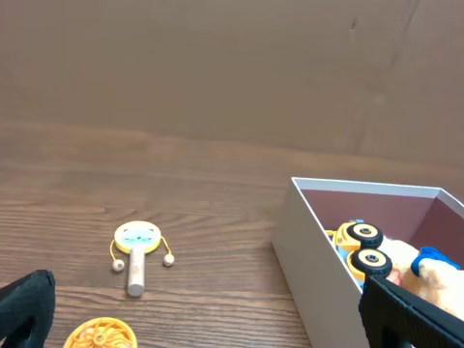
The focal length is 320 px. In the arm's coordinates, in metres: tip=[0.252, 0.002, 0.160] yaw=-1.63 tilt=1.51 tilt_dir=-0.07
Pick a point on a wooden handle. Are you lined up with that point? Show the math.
Wooden handle: at (137, 252)
Going straight down, the gripper lands: below the picture
Error right in the picture ~ -0.050 m
Error up in the picture ~ 0.169 m
Picture right, in the arm's axes = (cos(yaw), sin(yaw)) = (cos(-1.63), sin(-1.63)) = (-0.059, -0.998)
Picture up, in the arm's axes = (-sin(yaw), cos(yaw)) = (0.998, -0.059)
Move = error right * picture right + error up * picture up = -0.050 * (-0.059, -0.998) + 0.169 * (0.998, -0.059) = (0.172, 0.040) m
New position = tip + move = (0.252, 0.002) + (0.172, 0.040) = (0.424, 0.042) m
Distance to move = sqrt(0.172**2 + 0.040**2) = 0.177 m
Lined up (within 0.02 m)? 0.177 >= 0.02, so no
